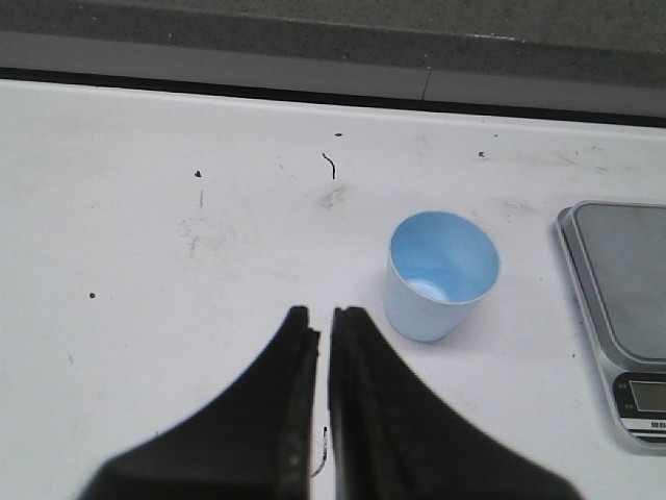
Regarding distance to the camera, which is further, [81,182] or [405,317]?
[81,182]

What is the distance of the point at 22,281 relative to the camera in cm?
39.9

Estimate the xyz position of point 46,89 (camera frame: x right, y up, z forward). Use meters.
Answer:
(-0.297, 0.142, 0.532)

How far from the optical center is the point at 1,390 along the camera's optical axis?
349 mm

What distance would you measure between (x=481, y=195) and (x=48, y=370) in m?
0.387

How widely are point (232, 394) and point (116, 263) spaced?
372mm

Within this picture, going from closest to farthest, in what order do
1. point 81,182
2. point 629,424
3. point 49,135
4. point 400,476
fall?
point 400,476 → point 629,424 → point 81,182 → point 49,135

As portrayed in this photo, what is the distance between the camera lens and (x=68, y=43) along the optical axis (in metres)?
0.507

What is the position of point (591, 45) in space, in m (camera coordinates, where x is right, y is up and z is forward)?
(0.243, 0.171, 0.485)

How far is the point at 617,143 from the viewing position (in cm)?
54.8

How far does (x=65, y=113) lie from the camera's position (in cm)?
51.3

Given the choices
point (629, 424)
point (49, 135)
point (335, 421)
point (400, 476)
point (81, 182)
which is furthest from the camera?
point (49, 135)

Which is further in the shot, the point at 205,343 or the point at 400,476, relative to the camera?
the point at 205,343

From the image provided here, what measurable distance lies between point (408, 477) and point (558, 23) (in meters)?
0.541

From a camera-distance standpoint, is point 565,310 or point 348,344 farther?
point 565,310

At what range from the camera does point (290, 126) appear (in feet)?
1.727

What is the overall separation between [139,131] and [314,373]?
1.507 feet

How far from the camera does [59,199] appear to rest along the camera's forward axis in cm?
44.9

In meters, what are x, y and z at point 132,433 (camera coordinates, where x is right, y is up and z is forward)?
(-0.133, -0.136, 0.339)

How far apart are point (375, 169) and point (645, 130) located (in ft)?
1.020

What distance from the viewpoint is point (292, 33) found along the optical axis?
0.484m

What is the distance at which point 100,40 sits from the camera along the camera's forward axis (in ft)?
1.644

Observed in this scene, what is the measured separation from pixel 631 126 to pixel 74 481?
0.610 m
